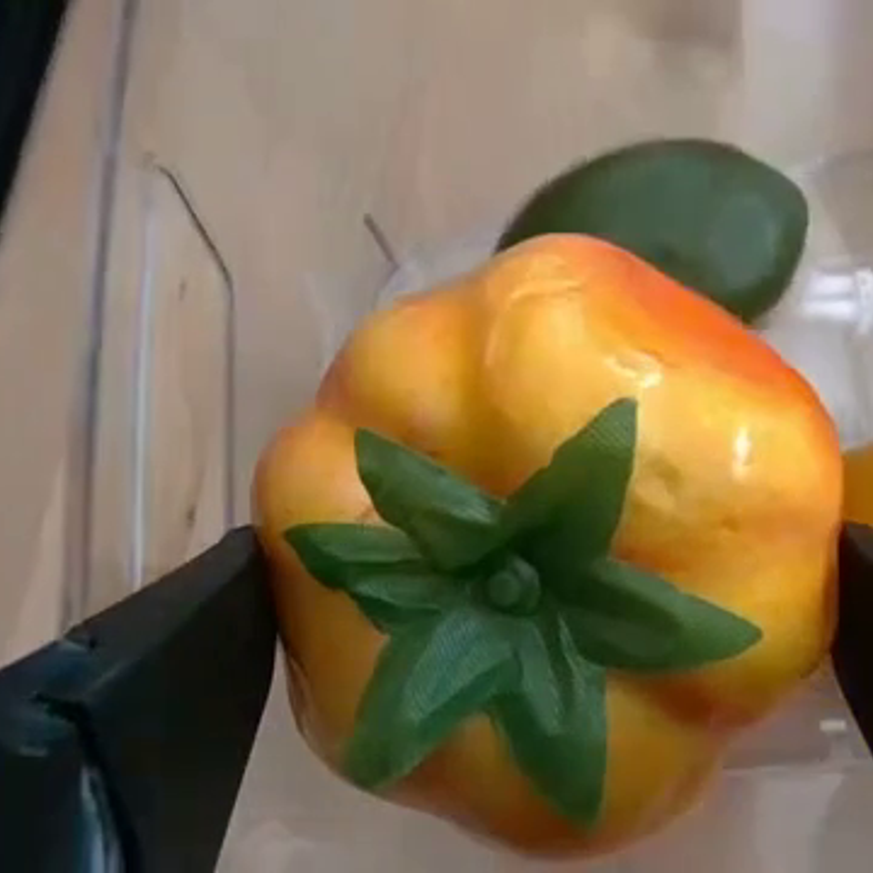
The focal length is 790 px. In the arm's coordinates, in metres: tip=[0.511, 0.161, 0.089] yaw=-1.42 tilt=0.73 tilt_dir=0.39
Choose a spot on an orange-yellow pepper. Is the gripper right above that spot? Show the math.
Orange-yellow pepper: pixel (478, 372)
Where the gripper would land: (545, 573)
Error right in the picture ≈ -0.004 m
Error up in the picture ≈ 0.020 m
Picture right, in the arm's axes = (cos(yaw), sin(yaw)) = (cos(-1.42), sin(-1.42)) = (0.150, -0.989)
Picture up, in the arm's axes = (-sin(yaw), cos(yaw)) = (0.989, 0.150)
Move = error right × picture right + error up × picture up = -0.004 × (0.150, -0.989) + 0.020 × (0.989, 0.150) = (0.019, 0.007) m
Goal = tip + move = (0.511, 0.161) + (0.019, 0.007) = (0.530, 0.168) m
Length of the move = √(0.019² + 0.007²) = 0.02025 m
Lined up (within 0.02 m)? 0.02025 ≥ 0.02, so no
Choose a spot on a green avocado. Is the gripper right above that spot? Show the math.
Green avocado: pixel (677, 197)
Where the gripper would land: (545, 573)
Error right in the picture ≈ 0.026 m
Error up in the picture ≈ 0.084 m
Picture right, in the arm's axes = (cos(yaw), sin(yaw)) = (cos(-1.42), sin(-1.42)) = (0.150, -0.989)
Picture up, in the arm's axes = (-sin(yaw), cos(yaw)) = (0.989, 0.150)
Move = error right × picture right + error up × picture up = 0.026 × (0.150, -0.989) + 0.084 × (0.989, 0.150) = (0.087, -0.013) m
Goal = tip + move = (0.511, 0.161) + (0.087, -0.013) = (0.598, 0.148) m
Length of the move = √(0.087² + (-0.013)²) = 0.088 m
Lined up (within 0.02 m)? 0.088 ≥ 0.02, so no
